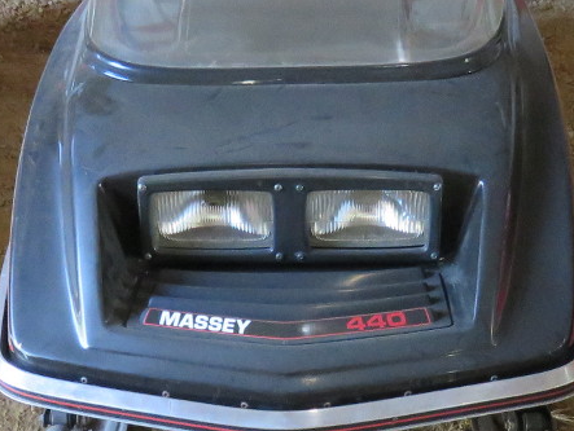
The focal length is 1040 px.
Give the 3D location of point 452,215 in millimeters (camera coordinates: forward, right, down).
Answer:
(1888, 302, 0)

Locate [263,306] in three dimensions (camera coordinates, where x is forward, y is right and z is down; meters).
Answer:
(1.81, -0.04, 0.16)

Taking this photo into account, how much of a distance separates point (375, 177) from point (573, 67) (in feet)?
8.37

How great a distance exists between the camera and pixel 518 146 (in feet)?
6.47

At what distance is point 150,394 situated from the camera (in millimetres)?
1738

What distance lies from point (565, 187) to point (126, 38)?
94 centimetres

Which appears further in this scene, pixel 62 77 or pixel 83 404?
pixel 62 77

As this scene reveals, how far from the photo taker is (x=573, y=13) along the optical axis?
15.4ft

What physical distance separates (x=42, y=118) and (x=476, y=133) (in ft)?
2.91

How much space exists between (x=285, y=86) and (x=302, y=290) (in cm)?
42

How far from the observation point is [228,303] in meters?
1.81

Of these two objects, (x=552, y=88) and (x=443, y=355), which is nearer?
(x=443, y=355)

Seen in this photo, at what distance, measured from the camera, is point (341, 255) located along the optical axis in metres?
1.91

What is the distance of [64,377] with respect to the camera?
1.77 meters

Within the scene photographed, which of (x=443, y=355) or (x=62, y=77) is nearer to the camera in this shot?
(x=443, y=355)

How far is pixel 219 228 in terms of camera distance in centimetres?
192

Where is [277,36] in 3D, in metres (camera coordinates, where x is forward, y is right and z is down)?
(2.10, -0.02, -0.36)

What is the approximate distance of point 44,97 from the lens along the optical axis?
7.31ft

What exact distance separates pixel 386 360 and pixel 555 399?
1.01ft

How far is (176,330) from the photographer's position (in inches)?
69.6

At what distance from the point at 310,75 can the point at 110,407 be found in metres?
0.75
